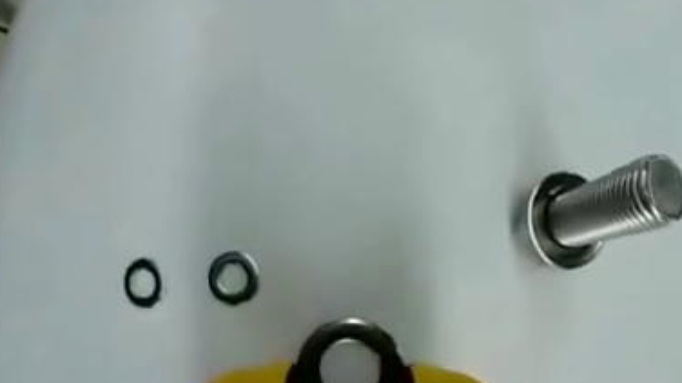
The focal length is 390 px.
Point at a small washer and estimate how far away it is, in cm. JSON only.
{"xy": [234, 256], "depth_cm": 13.3}
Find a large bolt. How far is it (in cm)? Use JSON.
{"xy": [577, 215], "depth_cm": 9.8}
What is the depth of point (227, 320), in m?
0.128
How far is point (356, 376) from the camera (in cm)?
12.3
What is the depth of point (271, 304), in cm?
12.9
